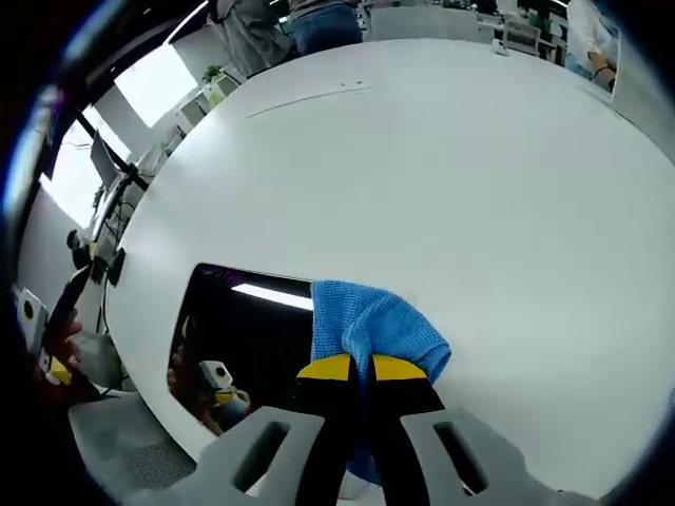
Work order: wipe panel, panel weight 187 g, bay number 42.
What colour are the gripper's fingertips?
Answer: The fingertips are yellow and black.
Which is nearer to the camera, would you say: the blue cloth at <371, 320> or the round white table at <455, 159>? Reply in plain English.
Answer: Of the blue cloth at <371, 320> and the round white table at <455, 159>, nearest the camera position is the blue cloth.
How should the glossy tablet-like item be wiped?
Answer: Wipe it gently with a soft cloth, without pressing hard on the glossy surface.
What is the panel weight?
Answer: 187 g
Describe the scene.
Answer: A gripper holds a blue cloth over the edge of a dark, glossy, flat object on a white table. People and office furniture are visible in the background, with bright windows to the left.
